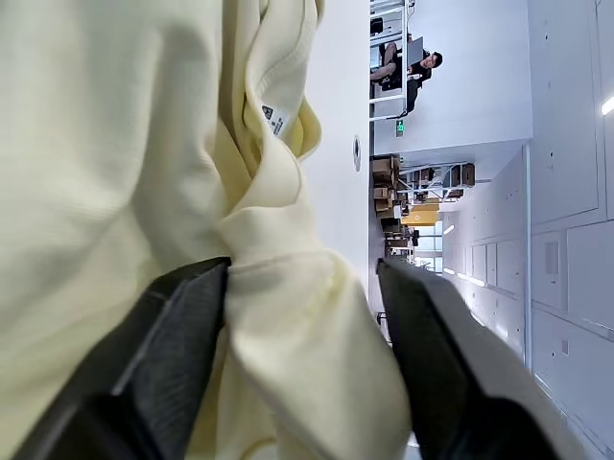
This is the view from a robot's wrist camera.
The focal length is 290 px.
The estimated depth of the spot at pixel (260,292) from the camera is 8.5 centimeters.
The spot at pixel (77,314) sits 7.6 centimeters from the camera.
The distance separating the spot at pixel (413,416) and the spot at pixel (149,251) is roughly 8.6 centimeters.
